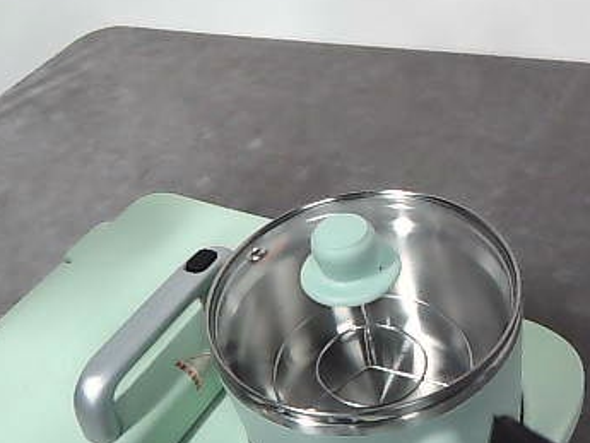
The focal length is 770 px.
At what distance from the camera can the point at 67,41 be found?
3.886 ft

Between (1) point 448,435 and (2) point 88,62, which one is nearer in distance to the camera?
(1) point 448,435

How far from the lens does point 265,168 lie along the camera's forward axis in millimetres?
751

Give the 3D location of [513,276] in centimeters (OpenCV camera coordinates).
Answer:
(10.4, 2.7, 38.0)

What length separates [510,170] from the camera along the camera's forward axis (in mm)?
673

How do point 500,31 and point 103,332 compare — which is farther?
point 500,31

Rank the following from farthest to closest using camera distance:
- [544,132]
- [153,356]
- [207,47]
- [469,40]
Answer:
[207,47]
[469,40]
[544,132]
[153,356]

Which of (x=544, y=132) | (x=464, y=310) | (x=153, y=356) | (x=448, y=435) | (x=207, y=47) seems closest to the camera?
(x=448, y=435)

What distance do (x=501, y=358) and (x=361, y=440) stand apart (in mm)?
72

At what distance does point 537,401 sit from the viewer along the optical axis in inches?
16.84

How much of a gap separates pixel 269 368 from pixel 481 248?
0.12m

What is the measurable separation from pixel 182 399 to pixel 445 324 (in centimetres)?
15.8

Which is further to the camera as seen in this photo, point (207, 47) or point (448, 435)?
point (207, 47)

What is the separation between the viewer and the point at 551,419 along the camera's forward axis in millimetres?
419

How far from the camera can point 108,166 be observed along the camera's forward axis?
2.664ft

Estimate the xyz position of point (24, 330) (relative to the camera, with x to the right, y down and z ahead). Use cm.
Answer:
(-18.2, 7.4, 50.4)

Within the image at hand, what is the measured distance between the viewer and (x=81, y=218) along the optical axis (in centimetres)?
74.8

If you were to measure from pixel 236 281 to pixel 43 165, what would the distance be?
1.636 ft

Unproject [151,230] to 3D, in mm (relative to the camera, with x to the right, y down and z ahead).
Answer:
(-105, 6, 559)

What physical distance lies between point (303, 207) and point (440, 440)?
6.23 inches

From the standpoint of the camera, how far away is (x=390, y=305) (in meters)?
0.41

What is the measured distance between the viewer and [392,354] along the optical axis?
39.9 cm

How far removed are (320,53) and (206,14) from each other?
0.614 feet
